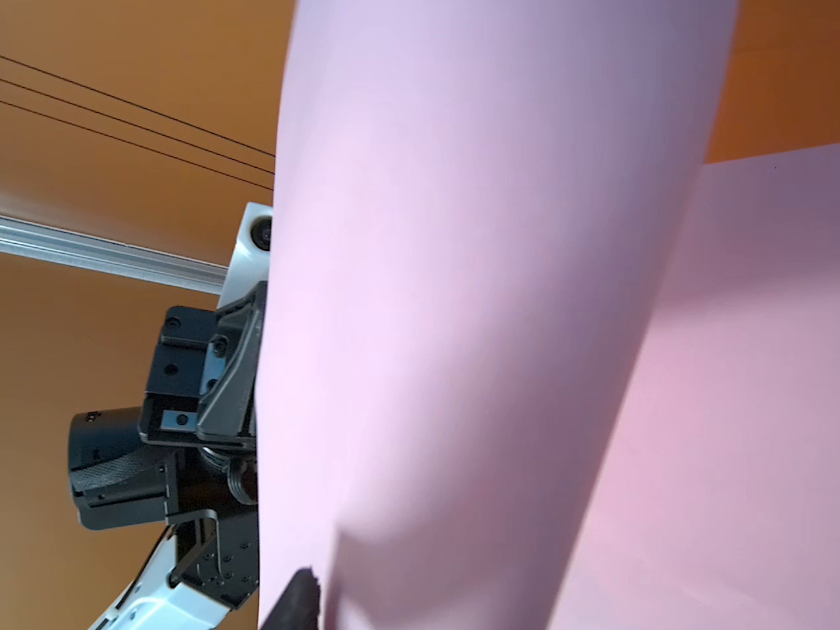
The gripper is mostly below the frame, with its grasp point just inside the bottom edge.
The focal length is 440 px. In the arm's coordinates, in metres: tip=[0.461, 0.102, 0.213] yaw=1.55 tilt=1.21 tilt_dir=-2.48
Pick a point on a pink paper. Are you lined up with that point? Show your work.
Pink paper: pixel (732, 585)
Spot straight below the gripper: (799, 554)
Error right in the image ≈ -0.030 m
Error up in the image ≈ -0.014 m
Image right, in the arm's axes = (cos(yaw), sin(yaw)) = (cos(1.55), sin(1.55)) = (0.021, 1.000)
Image up, in the arm's axes = (-sin(yaw), cos(yaw)) = (-1.000, 0.021)
Move = error right * image right + error up * image up = -0.030 * (0.021, 1.000) + (-0.014) * (-1.000, 0.021) = (0.013, -0.030) m
Target = tip + move = (0.461, 0.102) + (0.013, -0.030) = (0.474, 0.072) m
Distance to move = sqrt(0.013^2 + (-0.030)^2) = 0.033 m
Lined up (within 0.02 m)? 0.033 >= 0.02, so no
